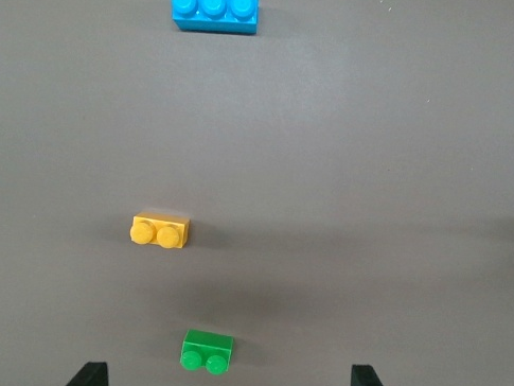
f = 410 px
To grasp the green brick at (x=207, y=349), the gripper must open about 6.5 centimetres.
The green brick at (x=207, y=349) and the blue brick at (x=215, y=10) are 40.1 centimetres apart.
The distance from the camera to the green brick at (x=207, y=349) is 52.6 centimetres.
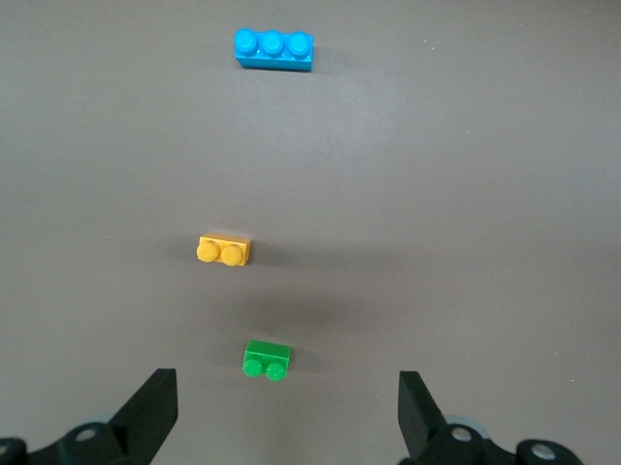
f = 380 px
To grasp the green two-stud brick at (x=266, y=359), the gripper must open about 6.4 centimetres.
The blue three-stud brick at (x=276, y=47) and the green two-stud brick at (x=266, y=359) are 40.5 centimetres apart.
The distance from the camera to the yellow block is 48.6 centimetres.
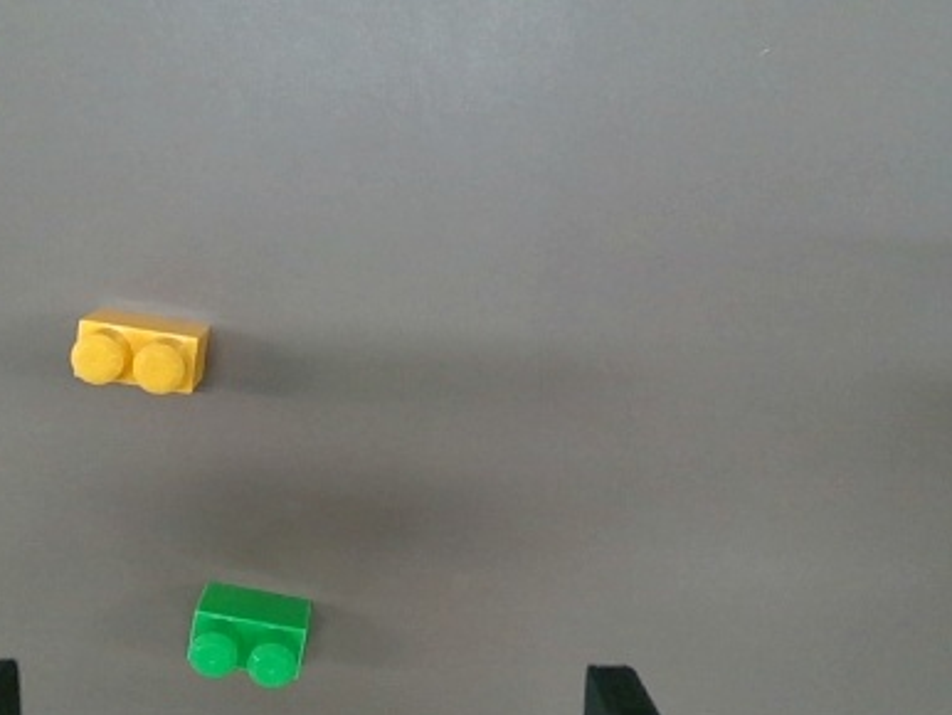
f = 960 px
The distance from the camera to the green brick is 52.5 centimetres.
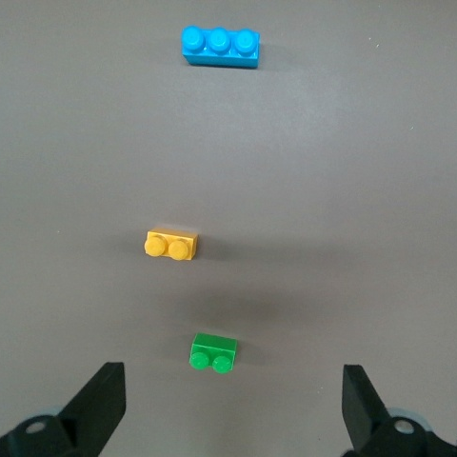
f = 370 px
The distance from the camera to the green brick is 52.5 centimetres.
